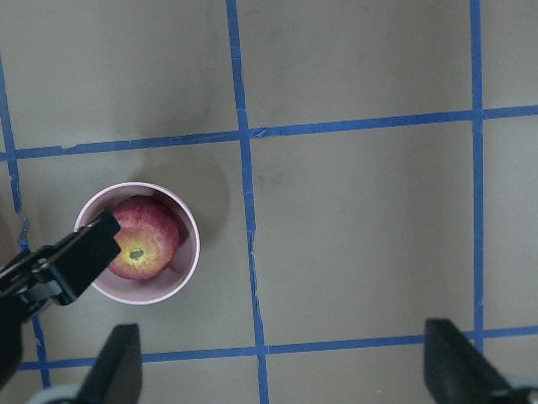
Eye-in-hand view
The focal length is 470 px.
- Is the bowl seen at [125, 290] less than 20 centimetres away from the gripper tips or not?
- No.
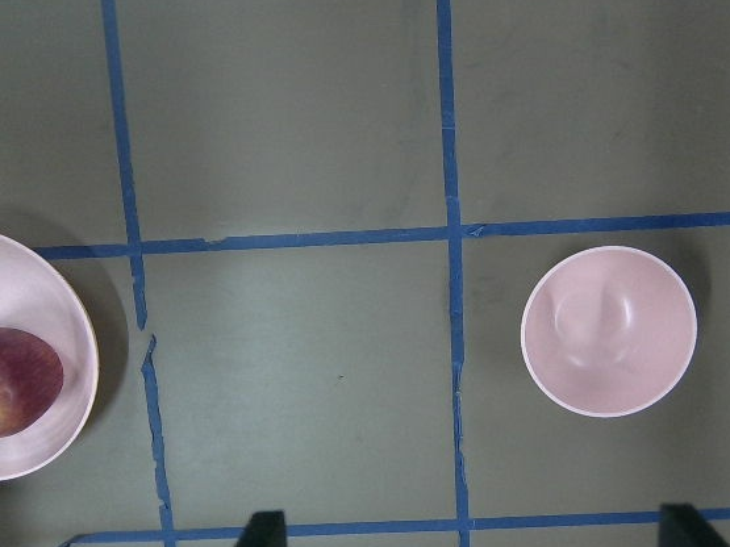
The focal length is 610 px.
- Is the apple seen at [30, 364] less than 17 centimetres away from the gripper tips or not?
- No.
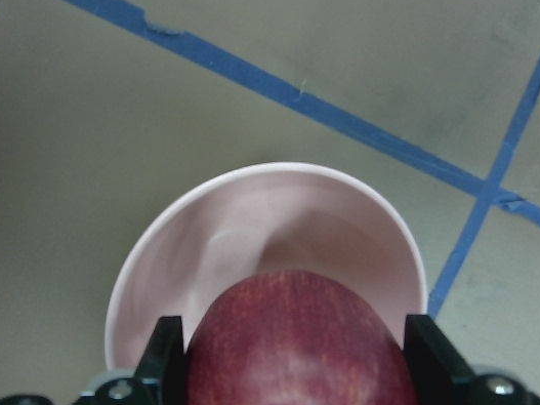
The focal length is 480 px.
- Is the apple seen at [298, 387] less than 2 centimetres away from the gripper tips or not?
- No.
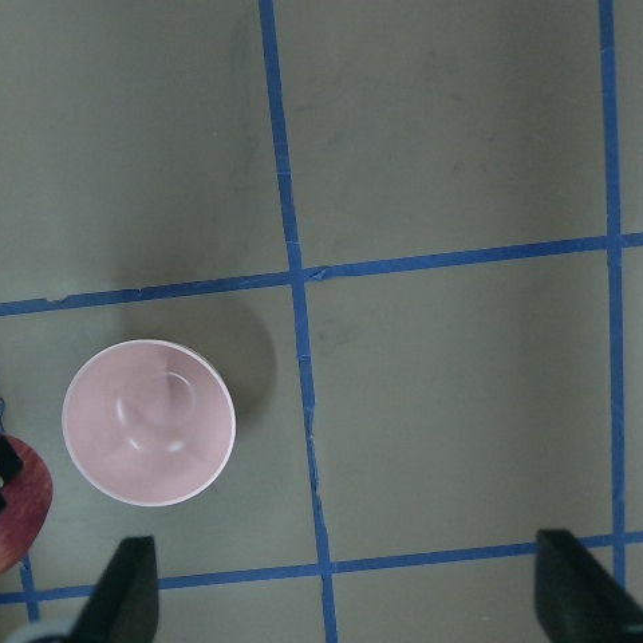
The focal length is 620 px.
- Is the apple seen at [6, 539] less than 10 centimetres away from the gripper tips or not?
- No.
